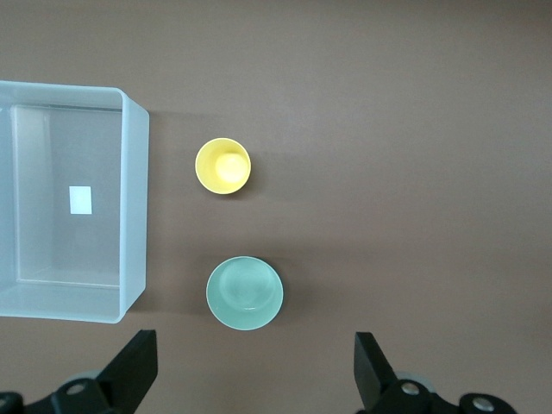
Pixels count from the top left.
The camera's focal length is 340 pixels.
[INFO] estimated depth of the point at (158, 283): 56.9 centimeters
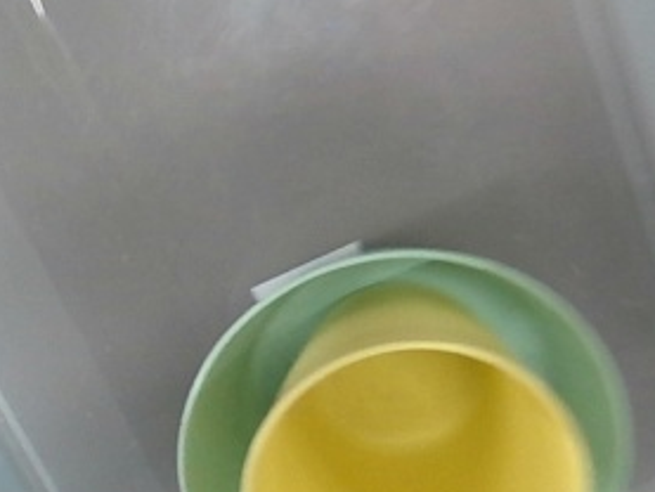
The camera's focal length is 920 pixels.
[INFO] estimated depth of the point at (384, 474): 25.6 centimeters
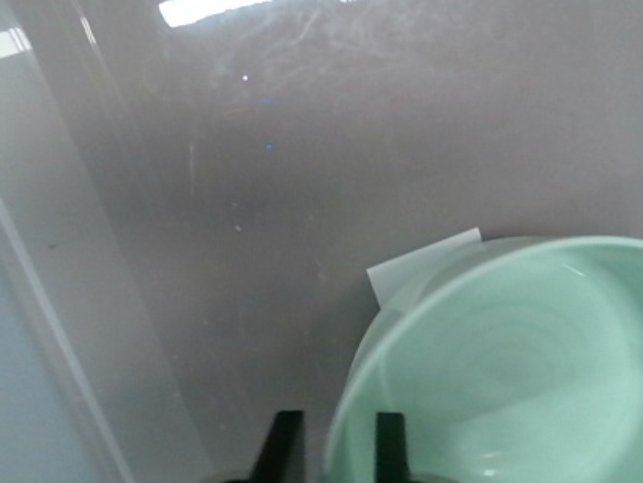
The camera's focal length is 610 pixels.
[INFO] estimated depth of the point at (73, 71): 15.9 centimeters
